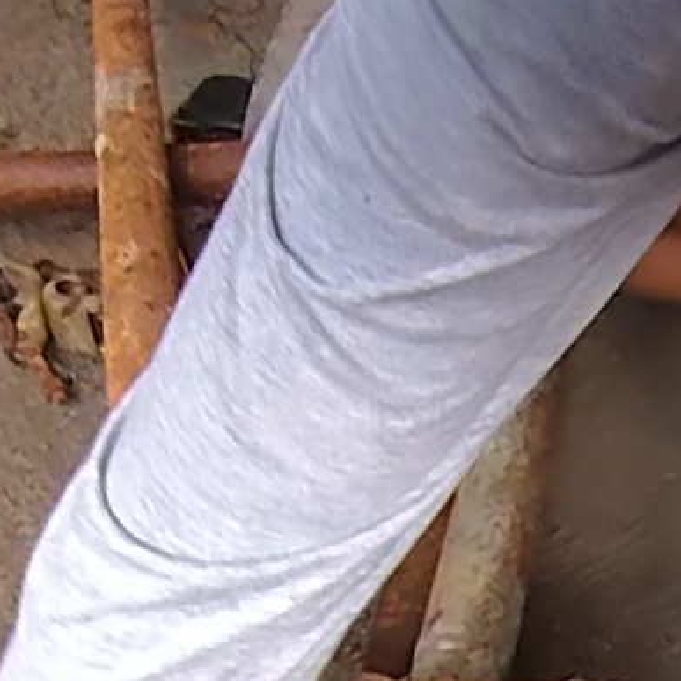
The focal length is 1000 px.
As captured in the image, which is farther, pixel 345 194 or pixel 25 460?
pixel 25 460

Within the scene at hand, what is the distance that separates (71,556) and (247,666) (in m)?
0.06

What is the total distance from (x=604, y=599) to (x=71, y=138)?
0.65m

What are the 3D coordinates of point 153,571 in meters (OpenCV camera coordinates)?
(-0.048, 0.059, 0.255)

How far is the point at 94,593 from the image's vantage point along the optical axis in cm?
26.2

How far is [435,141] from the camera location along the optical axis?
207mm

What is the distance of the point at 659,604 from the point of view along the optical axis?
2.120 feet

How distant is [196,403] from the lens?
252 mm

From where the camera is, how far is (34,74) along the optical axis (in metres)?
1.03

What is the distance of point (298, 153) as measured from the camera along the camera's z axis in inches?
9.18

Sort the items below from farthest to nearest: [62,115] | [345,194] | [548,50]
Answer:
1. [62,115]
2. [345,194]
3. [548,50]

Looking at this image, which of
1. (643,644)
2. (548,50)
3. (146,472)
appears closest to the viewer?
(548,50)

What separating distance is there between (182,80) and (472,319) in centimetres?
90.2

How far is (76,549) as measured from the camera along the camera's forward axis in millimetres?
268

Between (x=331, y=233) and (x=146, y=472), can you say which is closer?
(x=331, y=233)

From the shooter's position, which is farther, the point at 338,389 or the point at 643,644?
the point at 643,644

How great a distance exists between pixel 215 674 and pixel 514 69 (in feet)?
0.57

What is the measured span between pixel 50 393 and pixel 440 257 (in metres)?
0.55

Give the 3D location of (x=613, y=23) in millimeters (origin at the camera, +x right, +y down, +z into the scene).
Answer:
(50, -58, 183)

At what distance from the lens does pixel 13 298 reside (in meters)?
0.80

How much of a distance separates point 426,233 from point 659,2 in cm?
6.6

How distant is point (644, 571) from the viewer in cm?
66.6

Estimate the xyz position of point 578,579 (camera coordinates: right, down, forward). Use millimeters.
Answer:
(155, 156, 656)
